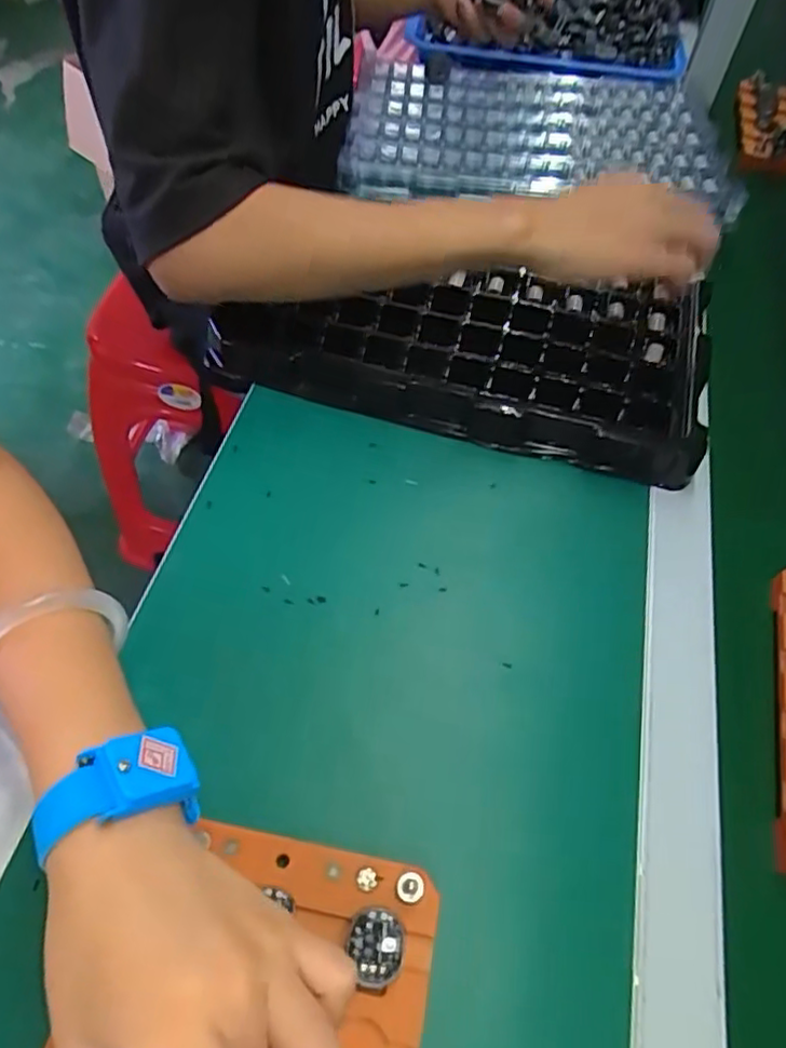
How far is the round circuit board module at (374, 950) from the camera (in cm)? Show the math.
Edge pixels: (374, 907), (374, 993)
True span ~ 3.8 cm
Apparent span = 993 - 907 = 86 px
Focal length ~ 680 px
Depth = focal length * true span / apparent span = 680 * 3.8 / 86 = 30.0 cm
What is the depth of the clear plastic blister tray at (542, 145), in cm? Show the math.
Edge pixels: (343, 150), (743, 186)
True span ~ 40.6 cm
Apparent span = sqrt((743 - 343)**2 + (186 - 150)**2) = 402 px
Depth = focal length * true span / apparent span = 680 * 40.6 / 402 = 68.7 cm
